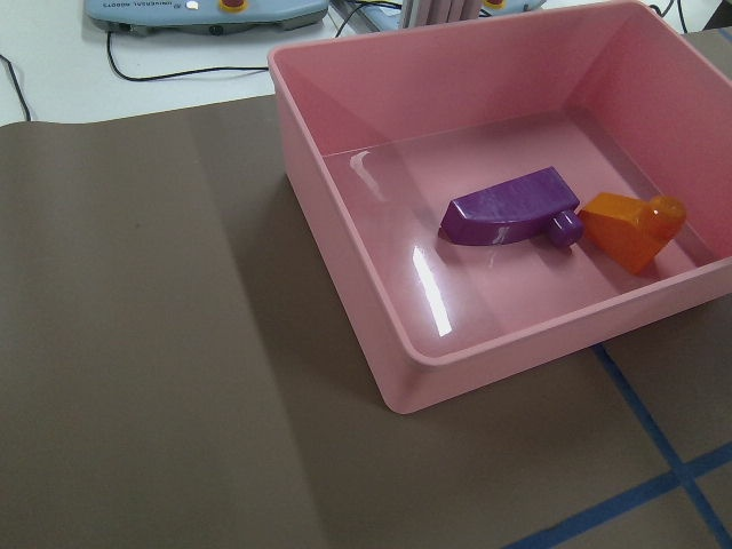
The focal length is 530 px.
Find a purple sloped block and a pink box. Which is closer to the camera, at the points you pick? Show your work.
Purple sloped block: pixel (515, 211), depth ≈ 38.7 cm
Pink box: pixel (403, 122), depth ≈ 44.7 cm
Comparison: 38.7 < 44.7
Closer: purple sloped block
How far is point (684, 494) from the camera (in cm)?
32.3
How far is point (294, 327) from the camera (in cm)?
35.5
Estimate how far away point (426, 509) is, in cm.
30.2
